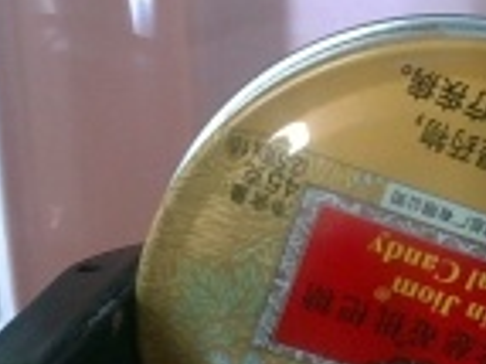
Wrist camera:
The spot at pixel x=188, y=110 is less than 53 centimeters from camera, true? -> Yep.
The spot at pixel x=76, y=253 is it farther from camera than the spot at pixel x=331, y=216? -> Yep.
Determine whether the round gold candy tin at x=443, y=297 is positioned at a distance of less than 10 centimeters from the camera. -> Yep.
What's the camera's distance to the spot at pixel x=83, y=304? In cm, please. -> The distance between the lens and the spot at pixel x=83, y=304 is 8 centimeters.
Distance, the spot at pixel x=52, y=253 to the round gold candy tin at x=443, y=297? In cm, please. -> Taking depth into account, the spot at pixel x=52, y=253 and the round gold candy tin at x=443, y=297 are 21 centimeters apart.
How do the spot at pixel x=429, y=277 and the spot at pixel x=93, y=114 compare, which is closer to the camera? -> For the spot at pixel x=429, y=277 versus the spot at pixel x=93, y=114, closer to the camera is the spot at pixel x=429, y=277.
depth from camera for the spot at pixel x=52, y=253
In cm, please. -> The camera is separated from the spot at pixel x=52, y=253 by 26 centimeters.
